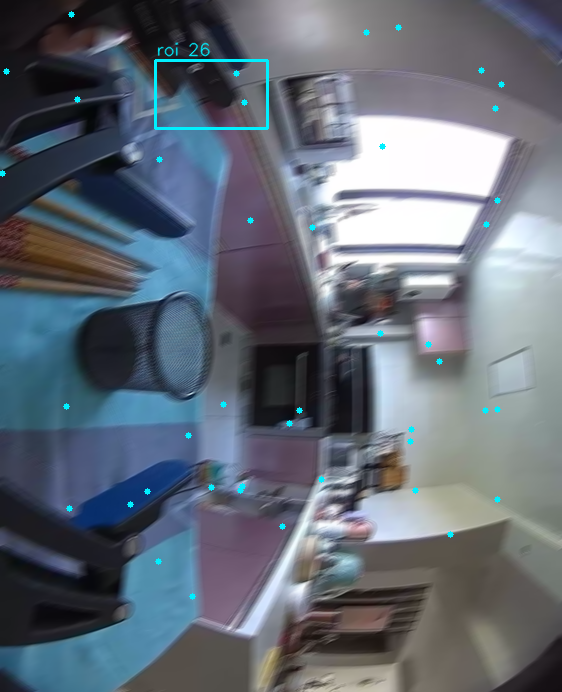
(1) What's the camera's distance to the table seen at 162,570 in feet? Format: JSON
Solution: {"value_ft": 0.8}
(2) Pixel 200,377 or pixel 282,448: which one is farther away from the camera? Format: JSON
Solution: {"value": "pixel 282,448"}
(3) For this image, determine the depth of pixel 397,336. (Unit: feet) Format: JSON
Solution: {"value_ft": 9.0}
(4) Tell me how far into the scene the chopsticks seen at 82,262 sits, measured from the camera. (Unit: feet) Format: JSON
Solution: {"value_ft": 0.6}
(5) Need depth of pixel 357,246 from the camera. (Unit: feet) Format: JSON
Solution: {"value_ft": 7.5}
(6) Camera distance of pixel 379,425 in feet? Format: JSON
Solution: {"value_ft": 8.5}
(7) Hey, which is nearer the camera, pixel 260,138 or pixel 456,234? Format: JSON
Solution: {"value": "pixel 260,138"}
